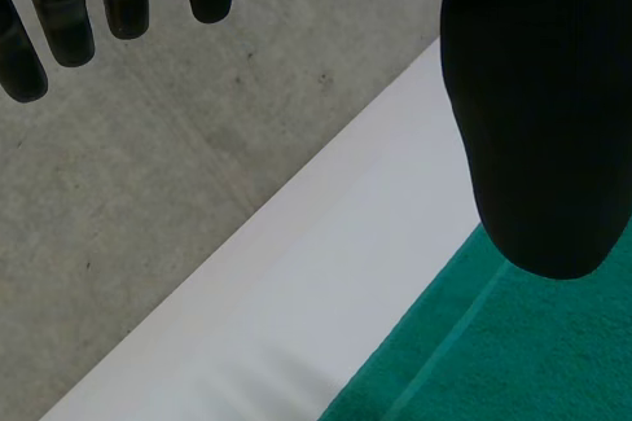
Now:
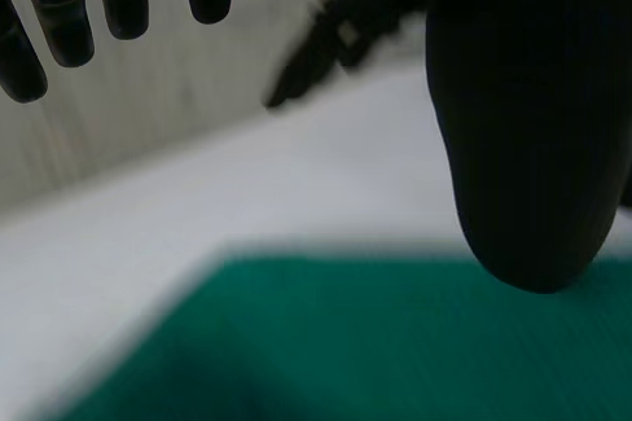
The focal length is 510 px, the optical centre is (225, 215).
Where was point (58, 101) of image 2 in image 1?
[218, 131]
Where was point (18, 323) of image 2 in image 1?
[326, 329]
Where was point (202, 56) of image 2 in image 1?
[327, 37]
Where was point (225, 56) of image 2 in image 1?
[347, 28]
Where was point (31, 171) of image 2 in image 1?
[217, 205]
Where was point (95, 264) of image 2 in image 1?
[356, 255]
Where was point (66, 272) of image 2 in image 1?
[331, 272]
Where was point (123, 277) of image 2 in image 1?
[403, 254]
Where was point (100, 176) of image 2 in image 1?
[277, 188]
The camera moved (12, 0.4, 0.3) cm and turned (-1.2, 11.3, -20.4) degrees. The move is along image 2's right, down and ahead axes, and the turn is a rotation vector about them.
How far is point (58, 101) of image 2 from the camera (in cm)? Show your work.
Same point in image 1: (218, 131)
Lens distortion: small
Corrected for the turn = (218, 131) rotated by (1.2, -11.3, 20.4) degrees = (150, 104)
Parallax in x = 150 − 58 = 92 px
Pixels from centre = 150 − 225 = -75 px
Depth = (focal length × move right − pixels from centre × move ahead) / parallax = (510 × 12 − (-75) × 0.3) / 92 = (6120 − (-22.5)) / 92 = 6142.5 / 92 = 66.8 cm
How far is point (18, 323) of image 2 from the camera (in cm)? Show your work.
Same point in image 1: (326, 329)
Lens distortion: small
Corrected for the turn = (326, 329) rotated by (1.2, -11.3, 20.4) degrees = (183, 327)
Parallax in x = 183 − 18 = 165 px
Pixels from centre = 183 − 225 = -42 px
Depth = (focal length × move right − pixels from centre × move ahead) / parallax = (510 × 12 − (-42) × 0.3) / 165 = (6120 − (-12.6)) / 165 = 6132.6 / 165 = 37.2 cm
